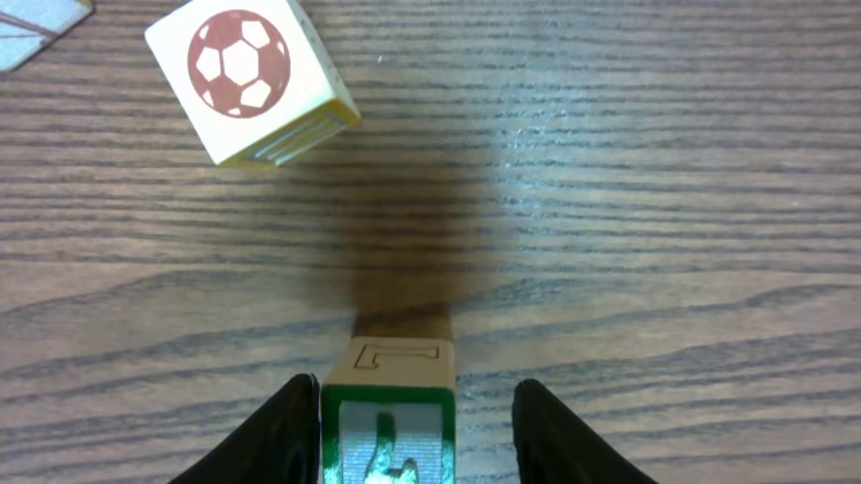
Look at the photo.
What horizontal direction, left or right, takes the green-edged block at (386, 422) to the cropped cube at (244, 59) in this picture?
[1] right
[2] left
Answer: [2]
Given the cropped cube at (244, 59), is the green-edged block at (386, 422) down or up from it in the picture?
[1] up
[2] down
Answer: [2]
